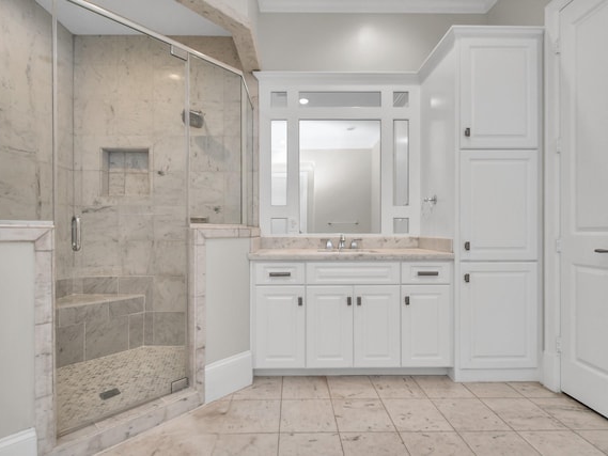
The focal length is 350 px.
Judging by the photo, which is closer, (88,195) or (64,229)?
(64,229)

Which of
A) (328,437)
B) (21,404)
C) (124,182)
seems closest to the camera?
(21,404)

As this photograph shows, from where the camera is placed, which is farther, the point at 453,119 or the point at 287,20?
the point at 287,20

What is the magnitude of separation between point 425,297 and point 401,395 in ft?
2.19

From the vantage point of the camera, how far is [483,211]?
7.86ft

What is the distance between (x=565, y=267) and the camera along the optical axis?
221cm

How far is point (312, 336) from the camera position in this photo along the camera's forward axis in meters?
2.42

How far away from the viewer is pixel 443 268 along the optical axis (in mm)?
2443

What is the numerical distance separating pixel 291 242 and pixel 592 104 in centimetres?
220

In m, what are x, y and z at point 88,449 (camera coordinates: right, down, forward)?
(-1.01, 1.04, 1.61)

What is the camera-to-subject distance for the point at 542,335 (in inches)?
93.5

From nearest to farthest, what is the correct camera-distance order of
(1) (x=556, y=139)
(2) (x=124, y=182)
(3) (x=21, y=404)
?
1. (3) (x=21, y=404)
2. (1) (x=556, y=139)
3. (2) (x=124, y=182)

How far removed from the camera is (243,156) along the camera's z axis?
282cm

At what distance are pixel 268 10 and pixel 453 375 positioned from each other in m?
3.30

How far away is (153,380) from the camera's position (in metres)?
2.17

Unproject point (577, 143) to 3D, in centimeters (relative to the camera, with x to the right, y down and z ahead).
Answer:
(167, -51, 212)

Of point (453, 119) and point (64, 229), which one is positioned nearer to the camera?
point (64, 229)

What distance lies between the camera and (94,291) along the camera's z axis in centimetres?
276

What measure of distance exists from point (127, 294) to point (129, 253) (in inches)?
13.2

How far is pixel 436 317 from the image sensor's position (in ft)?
7.99

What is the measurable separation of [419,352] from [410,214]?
1181mm

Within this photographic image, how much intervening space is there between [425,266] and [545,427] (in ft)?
3.56

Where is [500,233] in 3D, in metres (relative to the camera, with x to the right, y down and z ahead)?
(1.35, 0.04, 2.39)
